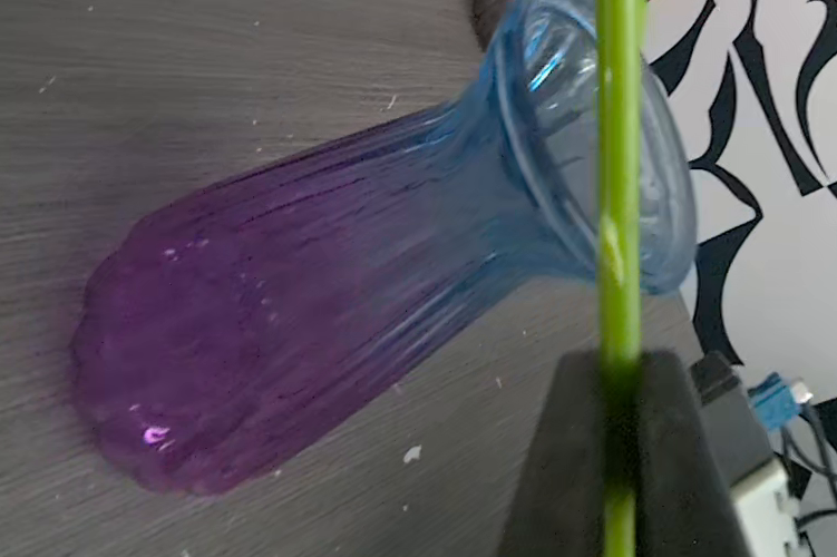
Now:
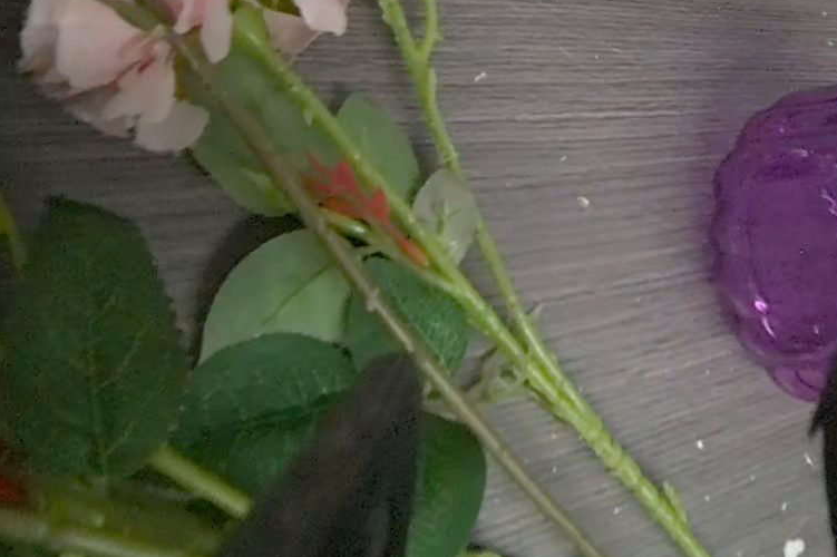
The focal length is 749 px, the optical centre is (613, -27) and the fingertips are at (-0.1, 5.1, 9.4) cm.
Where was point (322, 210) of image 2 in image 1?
out of view
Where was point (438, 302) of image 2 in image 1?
out of view
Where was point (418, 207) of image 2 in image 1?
out of view
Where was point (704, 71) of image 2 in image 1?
[91, 189]
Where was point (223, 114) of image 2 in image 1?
out of view
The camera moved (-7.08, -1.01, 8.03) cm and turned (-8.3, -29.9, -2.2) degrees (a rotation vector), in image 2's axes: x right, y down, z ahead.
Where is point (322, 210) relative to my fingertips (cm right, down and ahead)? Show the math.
Match in image 1: out of view, so can't triangulate
Depth ≈ 18.5 cm
Right of the camera ≈ -7.2 cm
Down from the camera ≈ 5.5 cm
Offset = (right, down, depth) − fingertips = (-7.2, 5.5, 18.5) − (-0.1, 5.1, 9.4) = (-7.1, 0.4, 9.1) cm
Would closing now pinch that exact spot? no
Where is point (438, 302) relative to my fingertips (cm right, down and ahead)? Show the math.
Match in image 1: out of view, so can't triangulate
Depth ≈ 21.0 cm
Right of the camera ≈ -4.9 cm
Down from the camera ≈ 8.7 cm
Offset = (right, down, depth) − fingertips = (-4.9, 8.7, 21.0) − (-0.1, 5.1, 9.4) = (-4.8, 3.6, 11.6) cm
Would closing now pinch that exact spot? no
